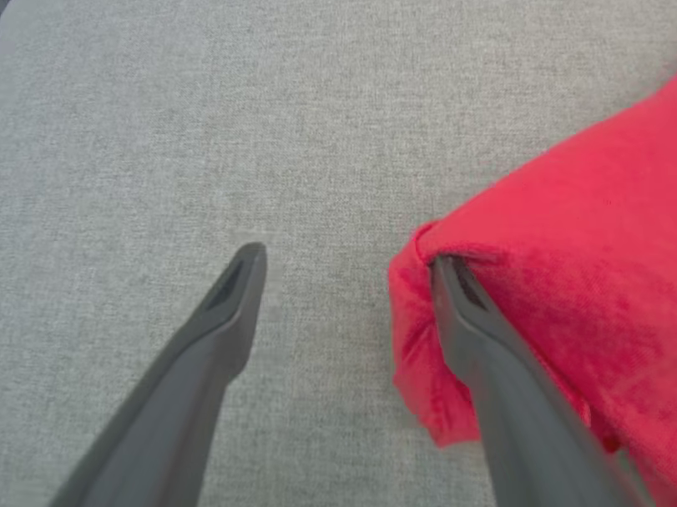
the spot at pixel (676,32) observed depth - 17 centimeters
the spot at pixel (223,354) compared to the spot at pixel (39,403), nearer - The spot at pixel (223,354)
the spot at pixel (102,42) depth (from camera) - 20 centimeters
